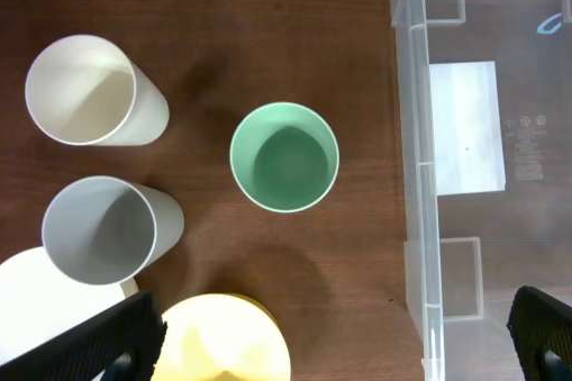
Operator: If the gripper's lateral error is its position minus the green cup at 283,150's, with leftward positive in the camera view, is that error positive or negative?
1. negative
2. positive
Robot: 1.
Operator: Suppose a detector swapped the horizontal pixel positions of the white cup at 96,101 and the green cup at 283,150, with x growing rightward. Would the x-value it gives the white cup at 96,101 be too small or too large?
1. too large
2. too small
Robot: 1.
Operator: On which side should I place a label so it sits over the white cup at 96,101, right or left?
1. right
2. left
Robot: 2.
